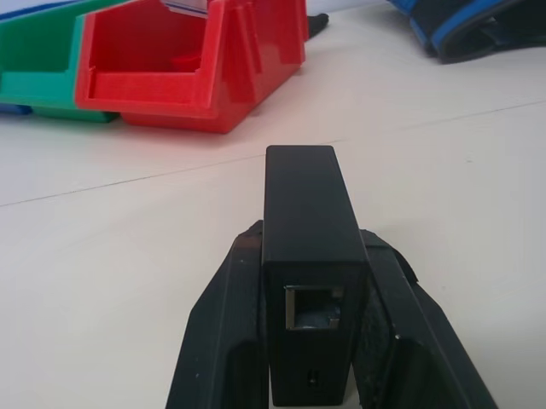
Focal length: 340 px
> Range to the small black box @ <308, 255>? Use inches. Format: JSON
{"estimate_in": 2.4}
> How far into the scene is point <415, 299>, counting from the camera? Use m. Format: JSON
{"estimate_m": 0.060}
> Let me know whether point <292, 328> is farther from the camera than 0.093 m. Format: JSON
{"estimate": false}
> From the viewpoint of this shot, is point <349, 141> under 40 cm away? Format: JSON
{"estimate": true}
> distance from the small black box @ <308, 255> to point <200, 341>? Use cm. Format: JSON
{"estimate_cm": 2.4}
